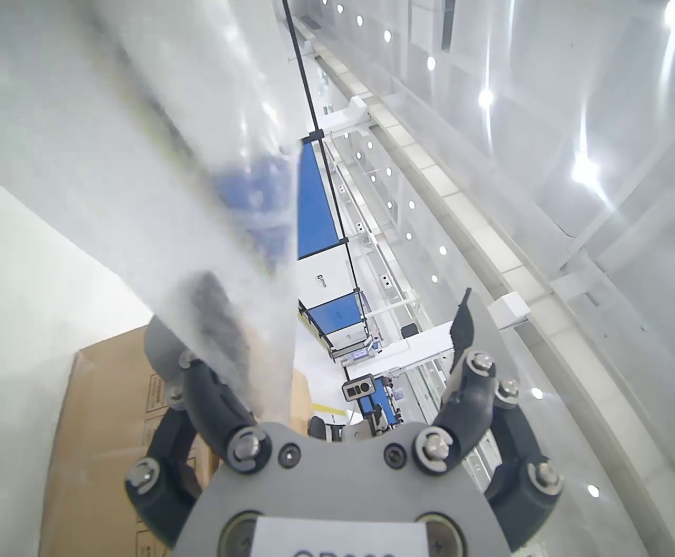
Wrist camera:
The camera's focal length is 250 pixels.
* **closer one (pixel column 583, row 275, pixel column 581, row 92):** pixel column 581, row 92
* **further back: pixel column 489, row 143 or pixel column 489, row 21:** pixel column 489, row 143
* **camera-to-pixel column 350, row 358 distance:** 7.55 m
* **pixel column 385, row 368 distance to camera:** 7.40 m
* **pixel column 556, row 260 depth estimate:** 7.21 m
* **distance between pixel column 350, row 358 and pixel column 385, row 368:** 1.06 m
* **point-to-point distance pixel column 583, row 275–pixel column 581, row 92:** 4.57 m
